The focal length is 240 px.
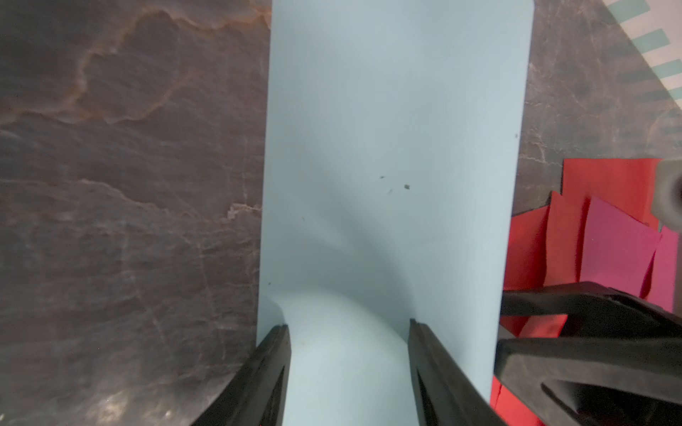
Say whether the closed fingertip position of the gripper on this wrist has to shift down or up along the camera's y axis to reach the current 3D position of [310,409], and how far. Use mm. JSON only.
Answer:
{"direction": "down", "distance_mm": 33}

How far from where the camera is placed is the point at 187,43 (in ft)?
0.252

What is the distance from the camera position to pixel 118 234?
0.240 feet

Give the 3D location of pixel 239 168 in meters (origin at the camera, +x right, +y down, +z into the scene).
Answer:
(-0.038, -0.013, 0.086)

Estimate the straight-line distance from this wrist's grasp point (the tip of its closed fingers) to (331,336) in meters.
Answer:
0.012

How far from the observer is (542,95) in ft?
0.520

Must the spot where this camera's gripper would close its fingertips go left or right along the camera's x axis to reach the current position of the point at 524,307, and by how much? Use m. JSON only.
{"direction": "right", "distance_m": 0.101}

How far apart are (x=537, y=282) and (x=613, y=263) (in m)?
0.118

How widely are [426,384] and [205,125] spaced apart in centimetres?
10.8

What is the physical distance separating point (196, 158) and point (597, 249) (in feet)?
0.978

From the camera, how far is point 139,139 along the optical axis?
0.074m

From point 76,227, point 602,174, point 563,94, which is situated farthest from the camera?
point 602,174

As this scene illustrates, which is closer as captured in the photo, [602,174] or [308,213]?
[308,213]

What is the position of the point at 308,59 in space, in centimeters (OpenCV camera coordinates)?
(-1.4, -5.3, 9.1)

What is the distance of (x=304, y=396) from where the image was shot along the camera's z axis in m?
0.103

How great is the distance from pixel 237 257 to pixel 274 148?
0.133ft

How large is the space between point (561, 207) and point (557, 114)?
0.208 feet

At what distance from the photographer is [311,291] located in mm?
100

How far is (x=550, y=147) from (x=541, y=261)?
0.077 meters

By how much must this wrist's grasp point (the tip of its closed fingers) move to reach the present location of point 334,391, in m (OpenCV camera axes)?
(-0.005, 0.028, 0.013)

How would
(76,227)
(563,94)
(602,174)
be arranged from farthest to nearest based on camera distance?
(602,174), (563,94), (76,227)

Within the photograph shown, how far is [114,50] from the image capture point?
0.070m

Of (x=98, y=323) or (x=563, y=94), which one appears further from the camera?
(x=563, y=94)

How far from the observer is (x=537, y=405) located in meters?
0.098

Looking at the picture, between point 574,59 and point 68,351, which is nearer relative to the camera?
point 68,351

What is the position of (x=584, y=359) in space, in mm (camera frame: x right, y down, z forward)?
(92, 55, 91)

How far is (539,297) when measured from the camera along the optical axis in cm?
13.1
